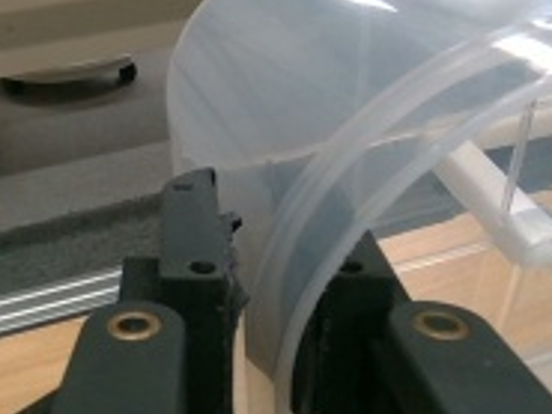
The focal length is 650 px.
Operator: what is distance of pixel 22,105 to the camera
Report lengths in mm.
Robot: 1731 millimetres
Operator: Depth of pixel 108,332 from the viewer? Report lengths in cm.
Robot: 7.0 centimetres
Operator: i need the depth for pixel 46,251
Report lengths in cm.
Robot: 131.3 centimetres
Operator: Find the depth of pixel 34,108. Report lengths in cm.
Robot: 172.3 centimetres
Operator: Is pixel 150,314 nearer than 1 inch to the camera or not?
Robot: No
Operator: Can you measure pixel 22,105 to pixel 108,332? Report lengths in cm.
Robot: 182.4 centimetres
